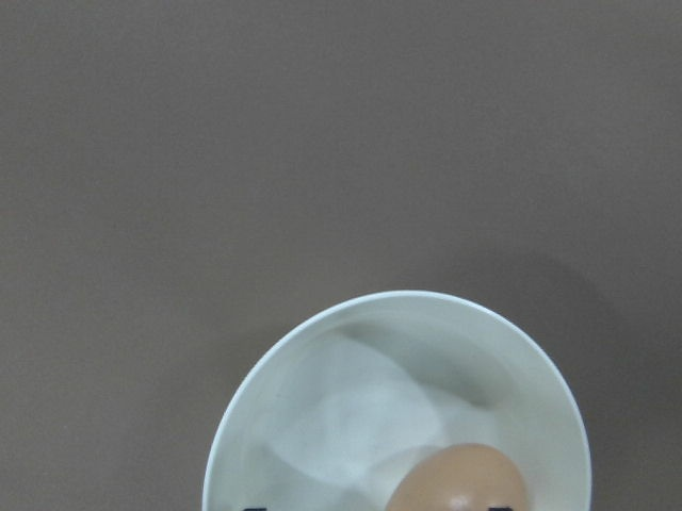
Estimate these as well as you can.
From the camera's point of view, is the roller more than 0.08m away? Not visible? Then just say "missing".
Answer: missing
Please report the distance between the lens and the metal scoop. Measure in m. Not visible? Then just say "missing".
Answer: missing
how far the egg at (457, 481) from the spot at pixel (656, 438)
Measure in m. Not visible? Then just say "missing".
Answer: about 0.105m
